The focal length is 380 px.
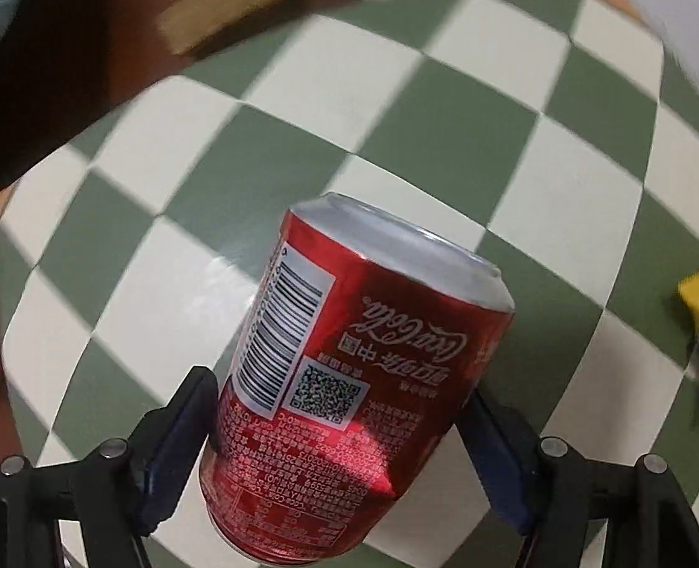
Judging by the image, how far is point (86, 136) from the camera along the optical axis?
207 millimetres

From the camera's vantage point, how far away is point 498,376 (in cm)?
16.6

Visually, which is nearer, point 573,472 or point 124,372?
point 573,472

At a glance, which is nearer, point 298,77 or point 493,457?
point 493,457

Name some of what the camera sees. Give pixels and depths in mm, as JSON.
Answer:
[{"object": "dented red cola can", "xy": [354, 375], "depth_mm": 81}, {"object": "green-and-cream checkered table", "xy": [391, 108], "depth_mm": 190}]

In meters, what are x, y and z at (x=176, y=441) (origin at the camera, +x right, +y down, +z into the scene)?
(-0.042, 0.040, 0.082)

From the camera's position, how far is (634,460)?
0.151 meters

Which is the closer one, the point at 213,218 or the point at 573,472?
the point at 573,472

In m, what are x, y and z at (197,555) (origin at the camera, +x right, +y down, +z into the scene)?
(-0.083, 0.153, 0.162)

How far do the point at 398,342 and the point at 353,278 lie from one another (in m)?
0.017

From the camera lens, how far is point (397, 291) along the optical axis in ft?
0.252

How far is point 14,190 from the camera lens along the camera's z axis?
20.8 centimetres

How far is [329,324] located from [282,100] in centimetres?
16.4

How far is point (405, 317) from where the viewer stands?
3.06 inches

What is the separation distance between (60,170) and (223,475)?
0.242 meters

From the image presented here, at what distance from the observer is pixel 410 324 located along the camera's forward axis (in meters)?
0.078

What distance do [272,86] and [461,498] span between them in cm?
24.2

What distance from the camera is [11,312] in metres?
0.193
